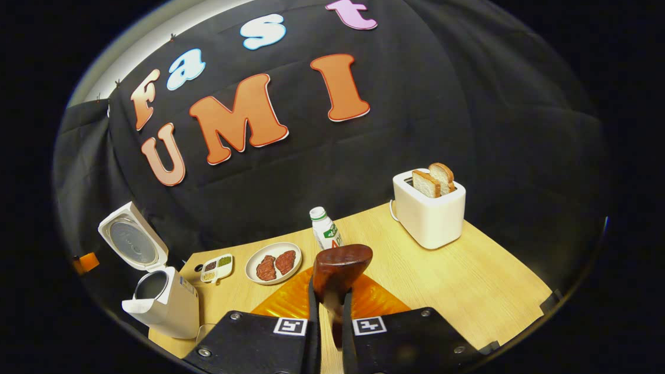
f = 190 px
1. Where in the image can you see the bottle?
[325, 229]
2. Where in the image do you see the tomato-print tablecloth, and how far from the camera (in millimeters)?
I can't see the tomato-print tablecloth here.
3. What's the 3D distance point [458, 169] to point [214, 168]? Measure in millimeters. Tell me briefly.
About 1042 millimetres, straight-line.
